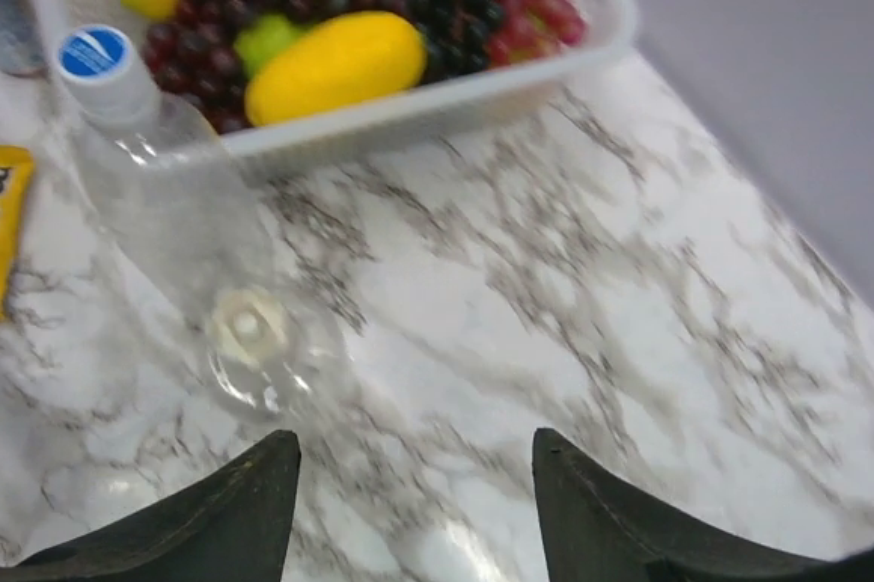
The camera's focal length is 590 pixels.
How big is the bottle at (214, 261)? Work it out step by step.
Actual size ≈ 24.3 cm
Opposite edges: (66, 38), (307, 400)
Apparent size = √((307 − 66)² + (400 − 38)²) = 435 px
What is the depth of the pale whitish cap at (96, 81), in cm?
22.2
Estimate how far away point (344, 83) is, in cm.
34.1
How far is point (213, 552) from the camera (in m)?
0.092
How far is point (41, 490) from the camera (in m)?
0.382
